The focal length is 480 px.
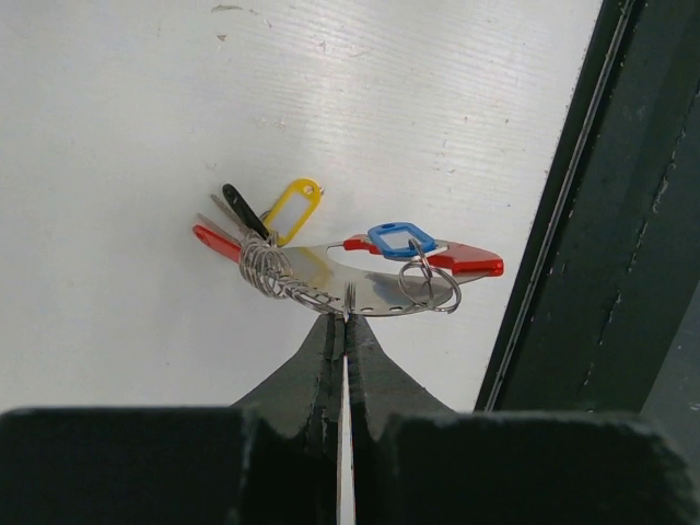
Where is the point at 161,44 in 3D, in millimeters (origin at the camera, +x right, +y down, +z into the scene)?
(-113, -131, 284)

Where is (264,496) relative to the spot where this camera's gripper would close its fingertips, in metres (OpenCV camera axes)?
(-0.006, -0.001, -0.111)

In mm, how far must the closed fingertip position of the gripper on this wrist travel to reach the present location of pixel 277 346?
208

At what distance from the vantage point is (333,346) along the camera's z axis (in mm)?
112

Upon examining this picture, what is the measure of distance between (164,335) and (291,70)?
7.80 inches

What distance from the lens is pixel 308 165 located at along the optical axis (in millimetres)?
314

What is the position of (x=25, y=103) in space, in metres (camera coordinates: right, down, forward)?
(-0.194, -0.095, 0.283)

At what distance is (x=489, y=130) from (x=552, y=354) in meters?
0.18

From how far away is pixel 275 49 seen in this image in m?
0.29

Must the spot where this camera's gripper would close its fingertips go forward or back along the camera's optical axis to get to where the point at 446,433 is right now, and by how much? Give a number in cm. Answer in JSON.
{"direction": "back", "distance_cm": 11.7}

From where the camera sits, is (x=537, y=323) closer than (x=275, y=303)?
No

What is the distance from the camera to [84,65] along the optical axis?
0.28 meters

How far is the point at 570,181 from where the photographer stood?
0.34m

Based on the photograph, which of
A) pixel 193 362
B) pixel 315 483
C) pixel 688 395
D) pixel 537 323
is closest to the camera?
pixel 315 483

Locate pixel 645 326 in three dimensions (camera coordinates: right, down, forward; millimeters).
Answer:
(240, 52, 380)

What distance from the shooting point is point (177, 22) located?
28.2 centimetres

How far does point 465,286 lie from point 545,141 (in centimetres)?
11.6

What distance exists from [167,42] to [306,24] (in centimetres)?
8.4

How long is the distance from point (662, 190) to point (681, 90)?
0.07 meters

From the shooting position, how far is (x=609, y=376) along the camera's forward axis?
15.29 inches

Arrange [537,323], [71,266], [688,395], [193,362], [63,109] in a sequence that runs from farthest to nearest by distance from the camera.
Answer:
[688,395]
[537,323]
[193,362]
[71,266]
[63,109]

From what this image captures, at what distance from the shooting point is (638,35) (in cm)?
31.9

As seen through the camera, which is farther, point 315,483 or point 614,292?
point 614,292

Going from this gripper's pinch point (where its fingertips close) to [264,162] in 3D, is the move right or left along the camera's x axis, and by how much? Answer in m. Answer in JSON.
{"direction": "left", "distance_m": 0.055}

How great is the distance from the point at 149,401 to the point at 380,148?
0.24 metres

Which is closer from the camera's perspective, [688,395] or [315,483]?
[315,483]

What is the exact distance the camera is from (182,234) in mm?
316
